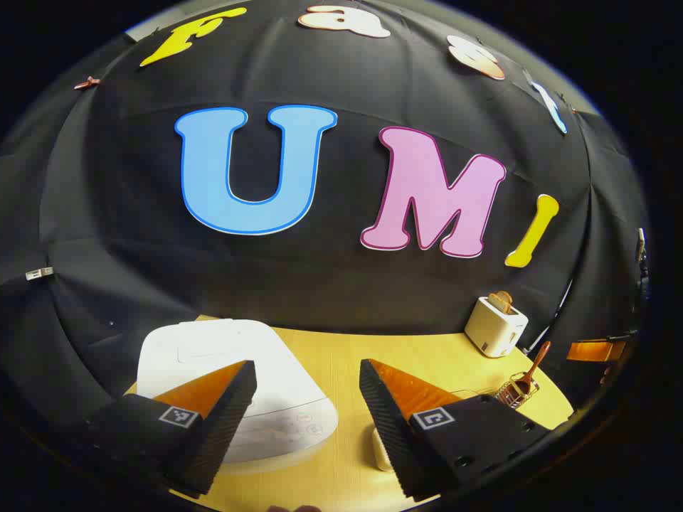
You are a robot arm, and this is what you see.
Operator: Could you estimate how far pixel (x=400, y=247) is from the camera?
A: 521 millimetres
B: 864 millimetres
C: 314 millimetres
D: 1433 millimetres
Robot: A
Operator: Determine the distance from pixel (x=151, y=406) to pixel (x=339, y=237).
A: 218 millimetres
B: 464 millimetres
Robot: B
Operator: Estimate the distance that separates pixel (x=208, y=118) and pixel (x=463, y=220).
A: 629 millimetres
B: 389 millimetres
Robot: A
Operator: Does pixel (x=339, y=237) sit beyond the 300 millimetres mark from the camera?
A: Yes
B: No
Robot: A
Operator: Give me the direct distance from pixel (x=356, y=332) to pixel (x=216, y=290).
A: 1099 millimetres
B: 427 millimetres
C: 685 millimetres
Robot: B
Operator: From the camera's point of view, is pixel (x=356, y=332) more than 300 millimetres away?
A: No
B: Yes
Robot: B
